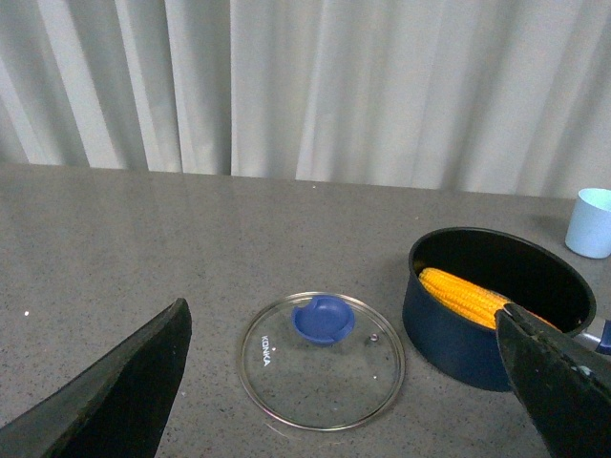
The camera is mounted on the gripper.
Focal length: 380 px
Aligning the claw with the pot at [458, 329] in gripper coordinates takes 12.6 centimetres right and 16.8 centimetres down.
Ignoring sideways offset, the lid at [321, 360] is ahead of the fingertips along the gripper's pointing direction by 19.0 centimetres.
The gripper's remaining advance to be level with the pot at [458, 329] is 16.8 centimetres.
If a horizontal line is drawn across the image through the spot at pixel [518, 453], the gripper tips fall above it.
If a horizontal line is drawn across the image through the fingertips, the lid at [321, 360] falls below it.
